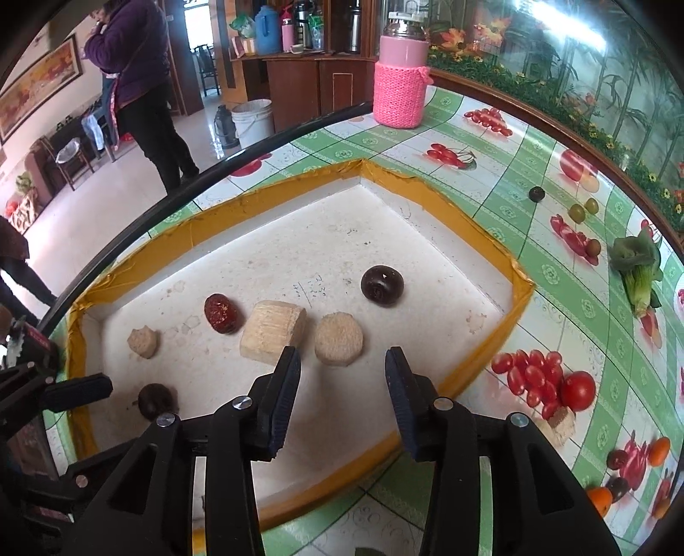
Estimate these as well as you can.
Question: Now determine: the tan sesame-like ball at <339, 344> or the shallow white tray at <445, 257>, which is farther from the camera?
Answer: shallow white tray

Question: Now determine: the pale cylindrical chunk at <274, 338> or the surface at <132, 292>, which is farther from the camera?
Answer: surface at <132, 292>

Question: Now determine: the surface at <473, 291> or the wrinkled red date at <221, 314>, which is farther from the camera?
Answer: surface at <473, 291>

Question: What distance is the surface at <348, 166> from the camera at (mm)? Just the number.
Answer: 217

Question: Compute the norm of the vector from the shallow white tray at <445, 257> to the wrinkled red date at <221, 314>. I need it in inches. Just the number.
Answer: 6.6

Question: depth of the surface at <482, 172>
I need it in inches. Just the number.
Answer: 10.9

